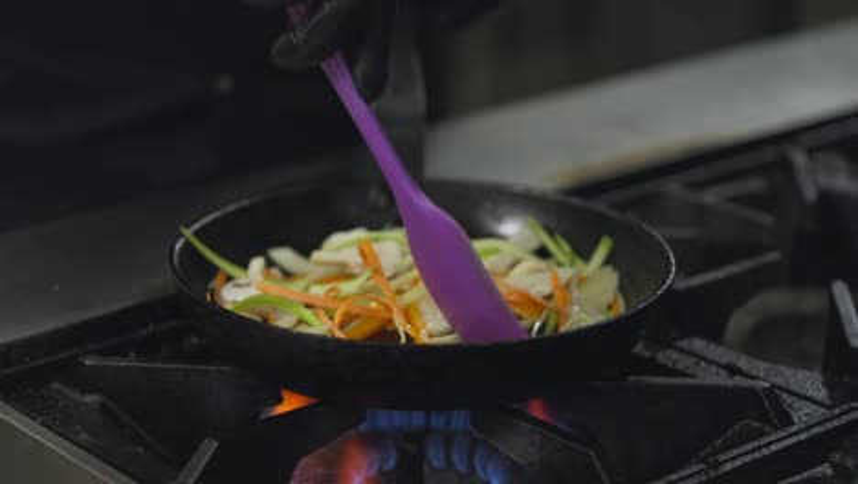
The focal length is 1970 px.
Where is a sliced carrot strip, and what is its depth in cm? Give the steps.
Location: (318, 299)
Edge pixels: (257, 286), (389, 314)
Apparent span = √((389 − 257)² + (314 − 286)²) = 135 px
Physical span ≈ 7.3 cm
Distance = focal length × physical span / apparent span = 1970 × 7.3 / 135 = 106.5 cm
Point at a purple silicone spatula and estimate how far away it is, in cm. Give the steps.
Location: (429, 231)
Edge pixels: (294, 11), (495, 338)
Apparent span = √((495 − 294)² + (338 − 11)²) = 384 px
Physical span ≈ 20.4 cm
Distance = focal length × physical span / apparent span = 1970 × 20.4 / 384 = 104.7 cm
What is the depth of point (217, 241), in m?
1.127
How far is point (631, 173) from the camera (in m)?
1.340
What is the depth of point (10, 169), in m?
1.410
